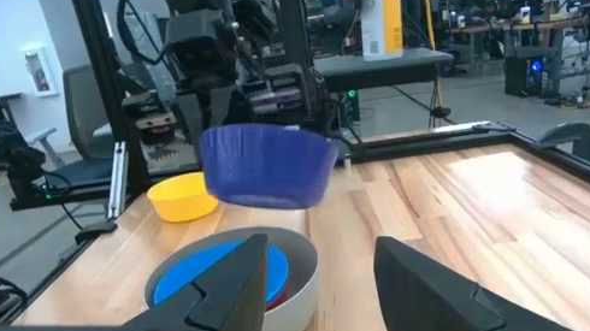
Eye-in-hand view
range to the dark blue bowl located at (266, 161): 259 millimeters
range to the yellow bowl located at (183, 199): 597 millimeters
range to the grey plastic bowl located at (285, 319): 300 millimeters
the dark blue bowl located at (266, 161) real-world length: 91 millimeters
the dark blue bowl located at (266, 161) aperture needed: 56 millimeters
